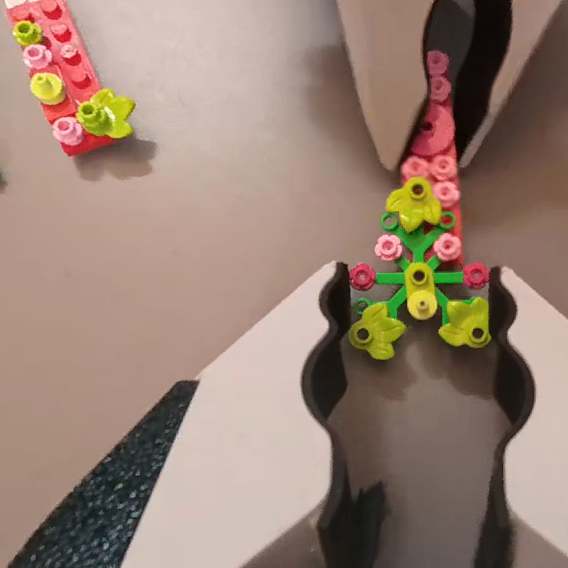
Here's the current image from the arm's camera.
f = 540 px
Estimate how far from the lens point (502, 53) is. 14.0 centimetres
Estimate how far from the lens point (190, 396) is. 9.6 centimetres
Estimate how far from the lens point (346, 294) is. 13.2 centimetres
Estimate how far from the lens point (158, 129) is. 18.3 centimetres
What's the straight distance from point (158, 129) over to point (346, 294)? 8.7 centimetres
